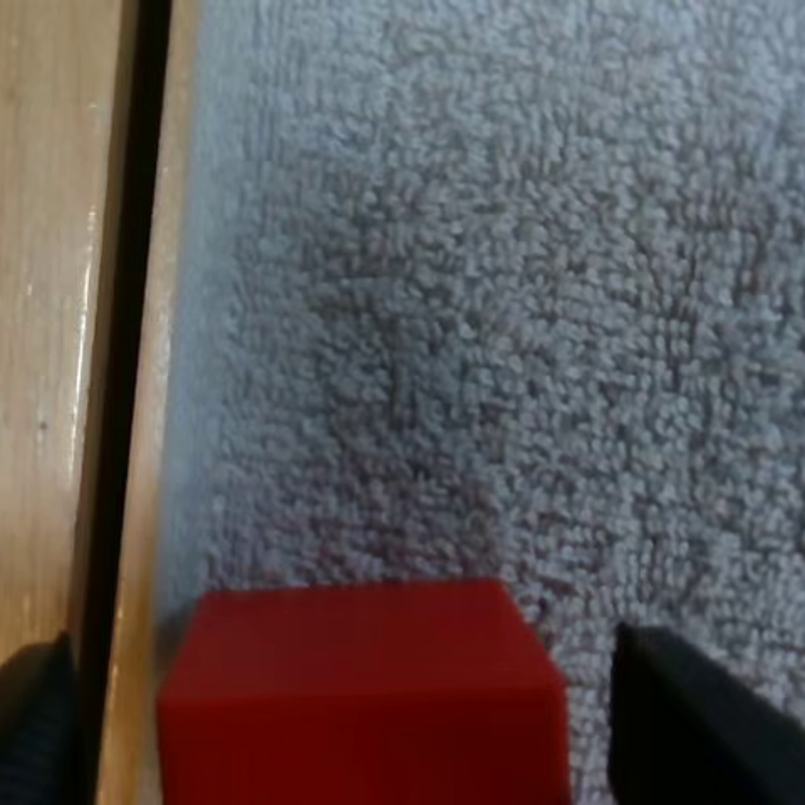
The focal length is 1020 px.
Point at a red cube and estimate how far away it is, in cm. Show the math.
Location: (378, 695)
Edges: (161, 692), (564, 692)
Apparent size = 564 - 161 = 403 px
Real size: about 3.9 cm
Distance from the camera = focal length * real size / apparent size = 1020 * 3.9 / 403 = 9.9 cm
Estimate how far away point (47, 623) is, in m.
0.139
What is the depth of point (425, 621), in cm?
11.8
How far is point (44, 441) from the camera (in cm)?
13.6
